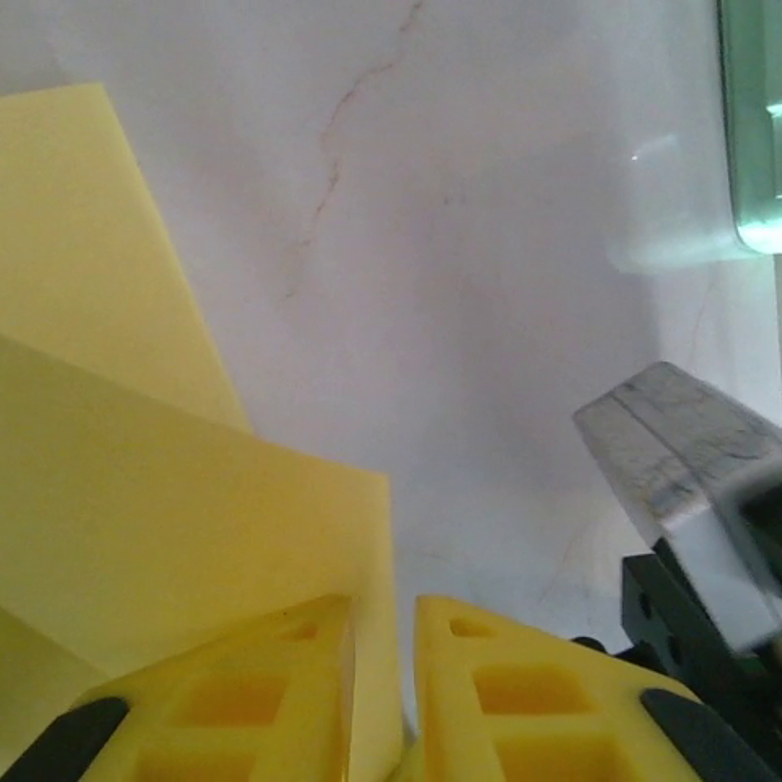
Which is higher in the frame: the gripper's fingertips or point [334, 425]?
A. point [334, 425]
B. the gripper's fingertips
A
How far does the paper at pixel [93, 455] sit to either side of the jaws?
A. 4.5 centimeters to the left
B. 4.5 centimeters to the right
A
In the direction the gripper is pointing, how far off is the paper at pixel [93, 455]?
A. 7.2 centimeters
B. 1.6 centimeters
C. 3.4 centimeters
B
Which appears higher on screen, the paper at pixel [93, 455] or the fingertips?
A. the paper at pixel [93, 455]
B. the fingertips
A
